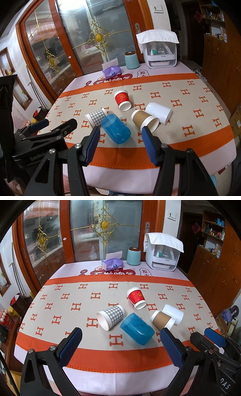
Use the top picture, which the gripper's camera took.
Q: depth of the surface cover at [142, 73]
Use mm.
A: I'd say 615 mm.
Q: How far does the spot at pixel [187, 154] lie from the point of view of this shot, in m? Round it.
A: Approximately 0.06 m.
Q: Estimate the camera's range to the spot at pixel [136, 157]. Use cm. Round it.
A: The depth is 25 cm.
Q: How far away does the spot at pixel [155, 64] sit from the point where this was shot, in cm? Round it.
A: Estimated at 61 cm.
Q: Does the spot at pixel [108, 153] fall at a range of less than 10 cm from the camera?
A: nope
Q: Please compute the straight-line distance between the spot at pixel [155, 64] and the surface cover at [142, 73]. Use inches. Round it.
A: About 6 in.
